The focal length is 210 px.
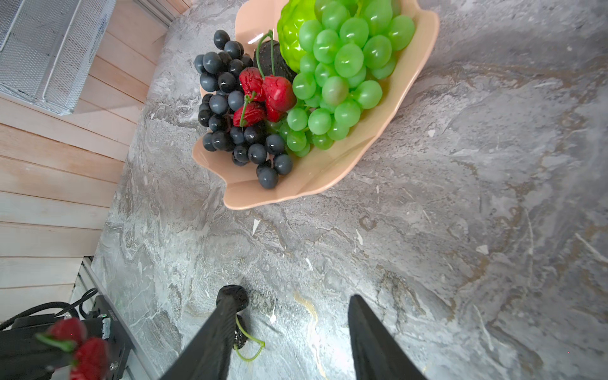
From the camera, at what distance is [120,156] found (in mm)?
656

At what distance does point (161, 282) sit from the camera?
346mm

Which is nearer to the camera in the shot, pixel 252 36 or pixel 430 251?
pixel 430 251

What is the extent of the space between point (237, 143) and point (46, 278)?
739 millimetres

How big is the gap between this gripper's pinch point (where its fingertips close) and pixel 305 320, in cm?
12.1

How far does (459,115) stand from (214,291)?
30.7 centimetres

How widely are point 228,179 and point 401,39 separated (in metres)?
0.184

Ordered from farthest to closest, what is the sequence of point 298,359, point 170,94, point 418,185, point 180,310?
point 170,94 > point 180,310 > point 298,359 > point 418,185

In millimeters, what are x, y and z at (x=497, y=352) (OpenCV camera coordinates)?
(123, 91, 125)

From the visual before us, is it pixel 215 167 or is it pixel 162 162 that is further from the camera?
pixel 162 162

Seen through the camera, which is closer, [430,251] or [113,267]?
[430,251]

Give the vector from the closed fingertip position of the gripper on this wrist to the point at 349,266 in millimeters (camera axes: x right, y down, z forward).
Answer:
(53, 15, 89)

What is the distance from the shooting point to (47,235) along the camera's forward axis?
1.823 ft

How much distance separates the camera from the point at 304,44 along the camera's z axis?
15.3cm

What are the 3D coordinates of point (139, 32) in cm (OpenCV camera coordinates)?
(-46.0, -44.5, 65.5)

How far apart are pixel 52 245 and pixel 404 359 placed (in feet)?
2.753

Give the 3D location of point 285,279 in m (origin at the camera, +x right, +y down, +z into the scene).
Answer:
(-0.004, 0.089, 0.217)

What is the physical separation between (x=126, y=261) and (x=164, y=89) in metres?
0.394

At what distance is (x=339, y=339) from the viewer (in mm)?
175

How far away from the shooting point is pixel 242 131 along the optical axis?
0.210m

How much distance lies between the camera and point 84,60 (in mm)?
485

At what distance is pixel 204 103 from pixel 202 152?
0.169 ft

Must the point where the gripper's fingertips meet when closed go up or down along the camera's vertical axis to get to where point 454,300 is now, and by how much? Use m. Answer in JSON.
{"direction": "down", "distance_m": 0.020}

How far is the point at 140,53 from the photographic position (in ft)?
2.183

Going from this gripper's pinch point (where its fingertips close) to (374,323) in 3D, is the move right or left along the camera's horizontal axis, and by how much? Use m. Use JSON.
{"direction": "right", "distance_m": 0.031}

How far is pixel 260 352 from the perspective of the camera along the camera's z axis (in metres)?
0.214

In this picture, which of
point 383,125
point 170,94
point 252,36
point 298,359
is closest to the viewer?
point 383,125
